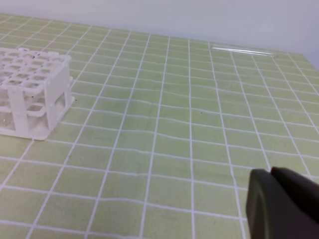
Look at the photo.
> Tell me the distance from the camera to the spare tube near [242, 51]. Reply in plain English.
That's 71.3 cm.
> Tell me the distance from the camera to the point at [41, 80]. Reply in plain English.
That's 35.9 cm.
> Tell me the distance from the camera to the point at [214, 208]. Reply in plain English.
That's 30.9 cm.
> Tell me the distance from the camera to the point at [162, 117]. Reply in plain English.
That's 43.8 cm.
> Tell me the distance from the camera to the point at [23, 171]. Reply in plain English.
That's 32.1 cm.
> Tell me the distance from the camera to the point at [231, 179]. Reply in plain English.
That's 34.7 cm.
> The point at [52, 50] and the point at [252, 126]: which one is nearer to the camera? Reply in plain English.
The nearer one is the point at [252, 126].
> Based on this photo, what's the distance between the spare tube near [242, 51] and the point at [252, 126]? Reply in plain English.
Best guess: 32.5 cm.
